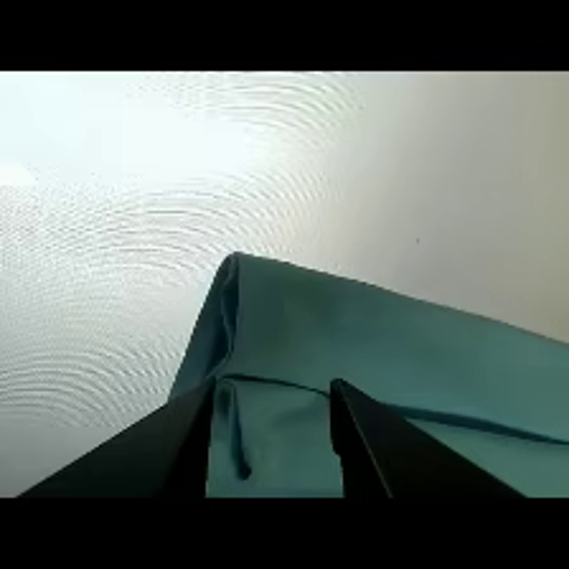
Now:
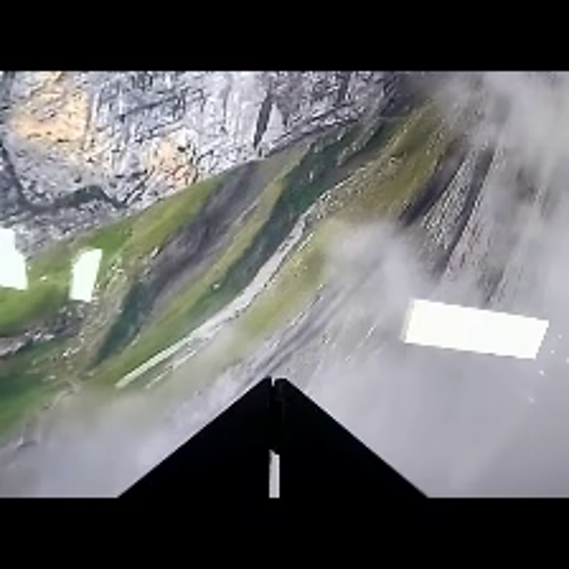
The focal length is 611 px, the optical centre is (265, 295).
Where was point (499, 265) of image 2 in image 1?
out of view
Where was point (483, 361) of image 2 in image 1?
out of view
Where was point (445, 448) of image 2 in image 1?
out of view
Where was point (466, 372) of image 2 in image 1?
out of view
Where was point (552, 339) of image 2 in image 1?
out of view
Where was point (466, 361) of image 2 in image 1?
out of view
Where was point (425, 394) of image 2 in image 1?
out of view
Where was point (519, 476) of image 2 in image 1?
out of view
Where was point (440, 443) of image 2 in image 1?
out of view
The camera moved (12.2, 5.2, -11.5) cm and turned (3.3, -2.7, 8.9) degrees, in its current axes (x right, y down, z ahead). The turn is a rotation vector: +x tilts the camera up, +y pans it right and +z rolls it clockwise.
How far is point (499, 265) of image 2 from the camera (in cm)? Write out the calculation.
Match in image 1: out of view, so can't triangulate
Estimated depth ≈ 48.7 cm
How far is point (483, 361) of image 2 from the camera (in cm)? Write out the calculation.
Match in image 1: out of view, so can't triangulate
Estimated depth ≈ 50.6 cm
